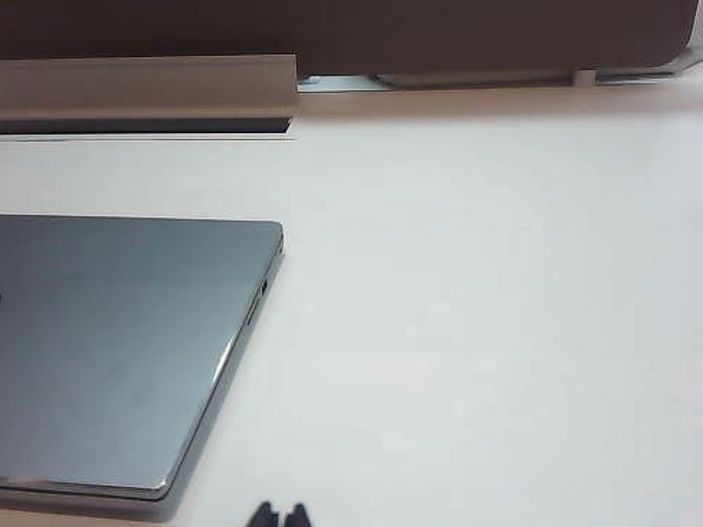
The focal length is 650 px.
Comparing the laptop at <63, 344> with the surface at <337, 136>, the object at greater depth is the surface at <337, 136>.
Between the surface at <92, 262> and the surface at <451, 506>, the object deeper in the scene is the surface at <92, 262>.
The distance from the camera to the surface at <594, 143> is 590 millimeters.
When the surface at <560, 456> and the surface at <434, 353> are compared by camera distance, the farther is the surface at <434, 353>.
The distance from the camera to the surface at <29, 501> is 264 millimeters.
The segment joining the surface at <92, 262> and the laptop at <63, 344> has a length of 83 millimeters.
